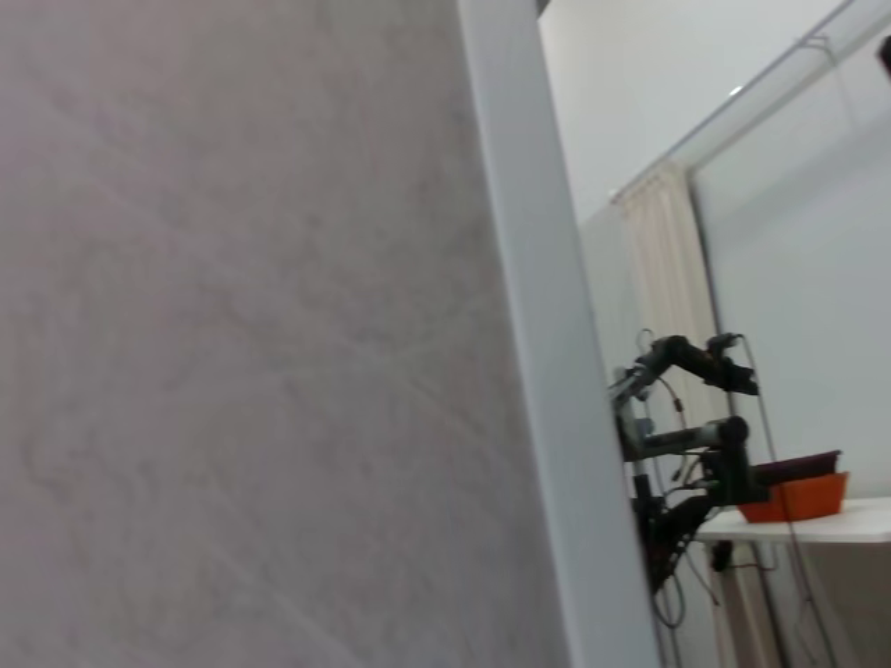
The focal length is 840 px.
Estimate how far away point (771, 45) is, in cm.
265.8
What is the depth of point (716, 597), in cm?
289.9
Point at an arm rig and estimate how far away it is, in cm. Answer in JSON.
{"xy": [666, 529], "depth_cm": 184.3}
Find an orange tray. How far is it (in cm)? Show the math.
Pixel: (815, 497)
Edge pixels: (740, 511), (844, 492)
Apparent size = √((844 - 740)² + (511 - 492)²) = 106 px
True size ≈ 29.4 cm
Distance from the camera = focal length · true size / apparent size = 840 · 29.4 / 106 = 233.0 cm
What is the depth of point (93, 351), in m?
0.51
